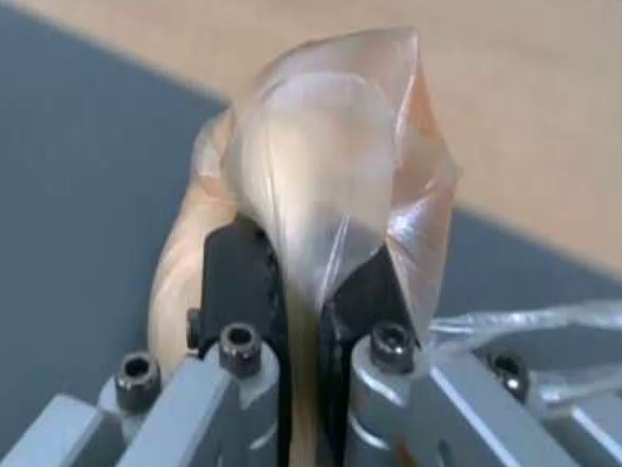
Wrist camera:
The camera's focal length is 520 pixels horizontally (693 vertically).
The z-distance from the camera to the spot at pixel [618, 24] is 366 mm.
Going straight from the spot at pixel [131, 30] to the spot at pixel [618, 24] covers 314 mm.
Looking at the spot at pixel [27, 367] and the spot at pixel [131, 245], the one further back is the spot at pixel [131, 245].
